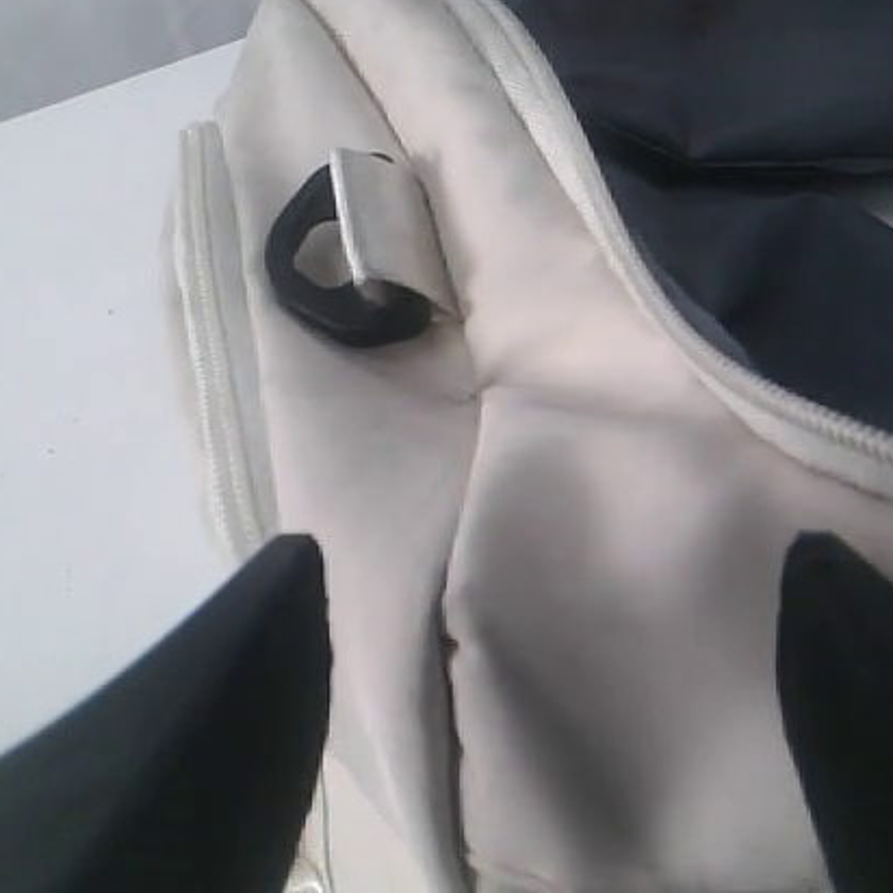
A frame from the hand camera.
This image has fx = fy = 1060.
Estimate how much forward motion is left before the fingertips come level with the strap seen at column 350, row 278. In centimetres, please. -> 8.5 centimetres.
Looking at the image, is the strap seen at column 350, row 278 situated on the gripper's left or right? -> Left.
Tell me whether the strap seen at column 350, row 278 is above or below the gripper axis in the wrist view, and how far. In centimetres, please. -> Up 1.1 centimetres.
